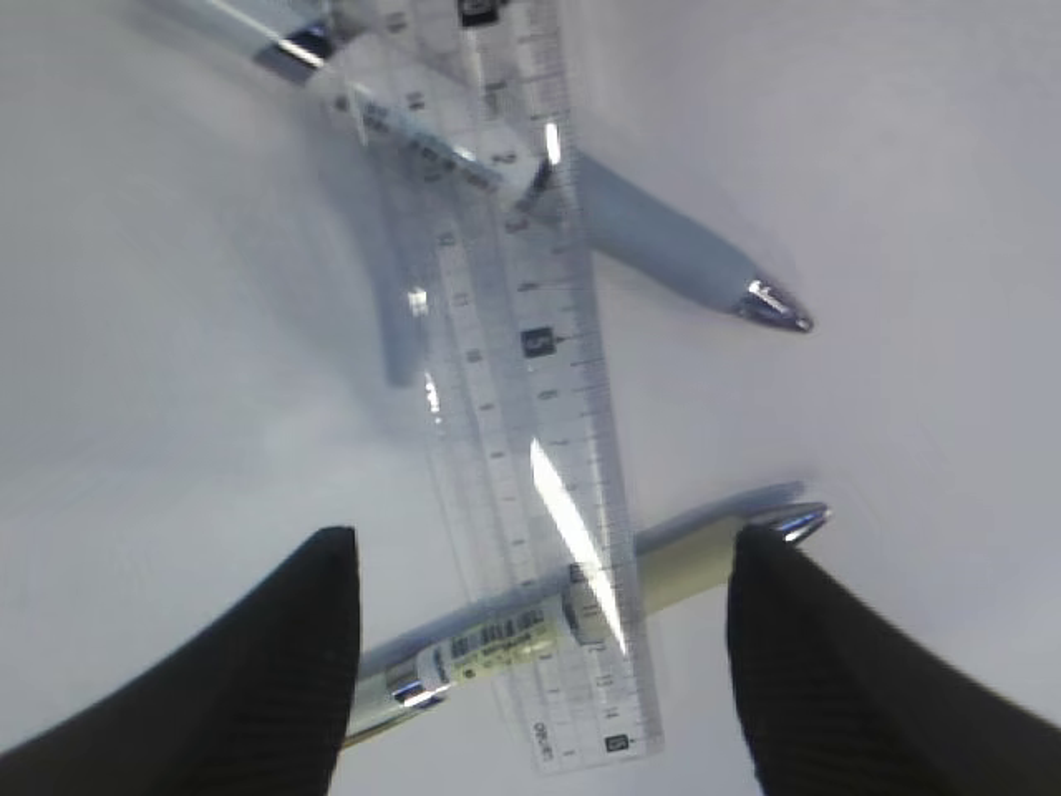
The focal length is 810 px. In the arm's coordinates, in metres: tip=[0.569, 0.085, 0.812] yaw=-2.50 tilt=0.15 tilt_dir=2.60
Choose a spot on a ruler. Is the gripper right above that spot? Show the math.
Ruler: pixel (451, 87)
Where the gripper would land: (536, 462)
Offset right in the image ≈ -0.012 m
Offset up in the image ≈ 0.066 m
Image right, in the arm's axes = (cos(yaw), sin(yaw)) = (cos(-2.50), sin(-2.50)) = (-0.801, -0.598)
Image up, in the arm's axes = (-sin(yaw), cos(yaw)) = (0.598, -0.801)
Move = offset right × image right + offset up × image up = -0.012 × (-0.801, -0.598) + 0.066 × (0.598, -0.801) = (0.049, -0.046) m
Target = tip + move = (0.569, 0.085) + (0.049, -0.046) = (0.618, 0.039) m
Distance to move = √(0.049² + (-0.046)²) = 0.067 m
Lined up (within 0.02 m)? 0.067 ≥ 0.02, so no
